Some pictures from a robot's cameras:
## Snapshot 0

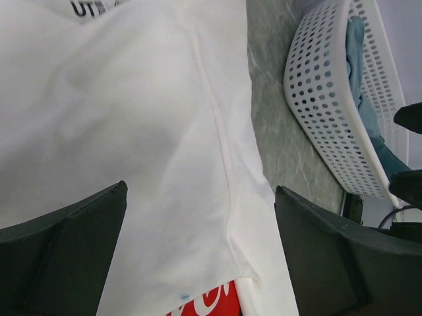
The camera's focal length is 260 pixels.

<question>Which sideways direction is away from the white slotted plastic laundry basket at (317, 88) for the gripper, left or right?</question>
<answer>left</answer>
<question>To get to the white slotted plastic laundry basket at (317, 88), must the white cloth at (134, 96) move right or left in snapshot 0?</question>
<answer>right</answer>
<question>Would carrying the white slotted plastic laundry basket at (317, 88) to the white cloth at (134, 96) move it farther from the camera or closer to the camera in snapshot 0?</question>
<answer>closer</answer>
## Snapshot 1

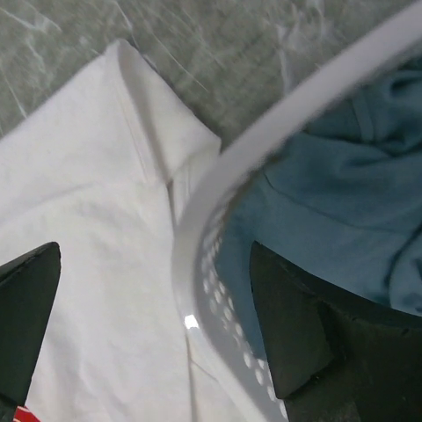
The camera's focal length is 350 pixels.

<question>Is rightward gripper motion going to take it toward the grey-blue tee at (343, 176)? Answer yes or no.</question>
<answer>yes</answer>
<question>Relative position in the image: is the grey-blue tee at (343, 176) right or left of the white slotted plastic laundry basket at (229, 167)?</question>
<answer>right</answer>
